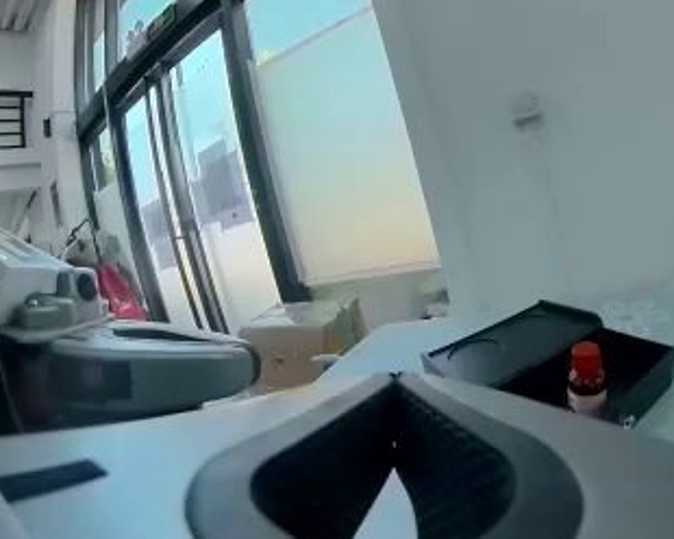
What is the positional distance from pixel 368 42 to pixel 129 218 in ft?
7.440

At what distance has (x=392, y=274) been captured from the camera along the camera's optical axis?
1623 millimetres

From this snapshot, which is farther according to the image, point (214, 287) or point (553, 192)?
point (214, 287)

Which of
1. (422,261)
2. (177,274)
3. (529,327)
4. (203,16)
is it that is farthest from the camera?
(177,274)

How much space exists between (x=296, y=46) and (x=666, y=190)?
1672 mm

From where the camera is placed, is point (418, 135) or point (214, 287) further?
point (214, 287)

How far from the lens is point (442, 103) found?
2.850ft

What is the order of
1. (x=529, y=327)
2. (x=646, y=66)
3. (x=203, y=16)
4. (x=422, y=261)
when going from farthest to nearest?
(x=203, y=16) → (x=422, y=261) → (x=646, y=66) → (x=529, y=327)

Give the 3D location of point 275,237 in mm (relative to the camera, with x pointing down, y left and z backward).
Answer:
(-161, 327, -1742)

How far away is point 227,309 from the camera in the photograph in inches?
85.73

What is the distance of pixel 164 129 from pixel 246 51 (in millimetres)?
851

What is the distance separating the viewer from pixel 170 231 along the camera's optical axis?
2199 millimetres

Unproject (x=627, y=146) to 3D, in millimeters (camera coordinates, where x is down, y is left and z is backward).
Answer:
(-312, -768, -623)

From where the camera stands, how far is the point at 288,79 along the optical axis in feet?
4.953

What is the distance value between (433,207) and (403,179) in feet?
1.387

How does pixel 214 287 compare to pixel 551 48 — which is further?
pixel 214 287

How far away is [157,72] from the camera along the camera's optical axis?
1.974m

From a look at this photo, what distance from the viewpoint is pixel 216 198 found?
1.952 m

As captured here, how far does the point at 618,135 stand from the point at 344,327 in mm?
1119

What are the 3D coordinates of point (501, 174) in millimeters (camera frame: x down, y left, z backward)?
(-268, -470, -840)

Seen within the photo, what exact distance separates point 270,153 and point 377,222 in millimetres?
703

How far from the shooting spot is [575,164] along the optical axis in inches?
28.26

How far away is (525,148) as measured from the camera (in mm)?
782
